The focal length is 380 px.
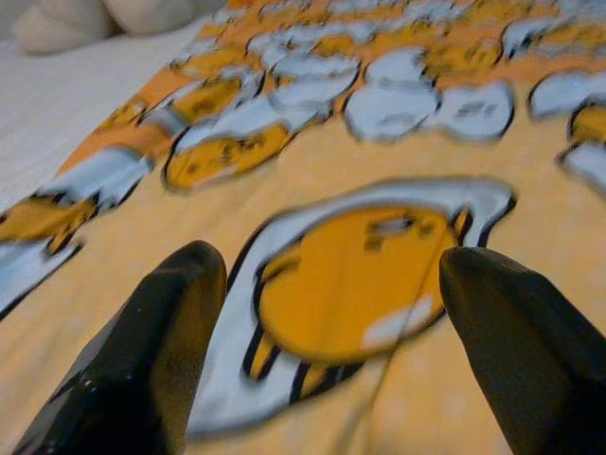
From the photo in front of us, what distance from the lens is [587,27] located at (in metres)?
0.501

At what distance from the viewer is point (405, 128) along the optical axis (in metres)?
0.366

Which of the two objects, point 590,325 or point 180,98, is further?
point 180,98

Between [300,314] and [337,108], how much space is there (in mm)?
277

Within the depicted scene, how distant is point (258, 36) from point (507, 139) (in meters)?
0.586

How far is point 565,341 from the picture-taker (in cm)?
6.2

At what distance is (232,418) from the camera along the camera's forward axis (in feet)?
0.615

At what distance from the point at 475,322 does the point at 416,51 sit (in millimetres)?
540

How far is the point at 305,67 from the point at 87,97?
39.1 centimetres

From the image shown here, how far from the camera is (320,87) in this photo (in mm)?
492

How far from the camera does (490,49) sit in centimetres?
49.8

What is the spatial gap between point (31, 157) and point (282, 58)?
38.9cm

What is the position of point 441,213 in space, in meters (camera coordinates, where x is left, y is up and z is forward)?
(-0.097, 0.008, 0.267)

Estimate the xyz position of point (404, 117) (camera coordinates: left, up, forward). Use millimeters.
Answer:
(-103, 108, 386)

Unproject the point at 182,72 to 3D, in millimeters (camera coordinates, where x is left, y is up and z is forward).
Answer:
(204, 258, 649)

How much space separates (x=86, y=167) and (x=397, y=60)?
0.412m

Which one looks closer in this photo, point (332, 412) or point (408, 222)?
point (332, 412)

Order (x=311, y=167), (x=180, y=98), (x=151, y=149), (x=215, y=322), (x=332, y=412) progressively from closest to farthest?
(x=215, y=322), (x=332, y=412), (x=311, y=167), (x=151, y=149), (x=180, y=98)

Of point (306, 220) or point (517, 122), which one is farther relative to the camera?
point (517, 122)

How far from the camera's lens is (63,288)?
0.274 meters

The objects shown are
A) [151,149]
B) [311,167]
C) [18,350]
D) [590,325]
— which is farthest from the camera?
[151,149]

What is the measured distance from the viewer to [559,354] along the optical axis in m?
0.062

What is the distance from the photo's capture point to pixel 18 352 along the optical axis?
23.7 centimetres
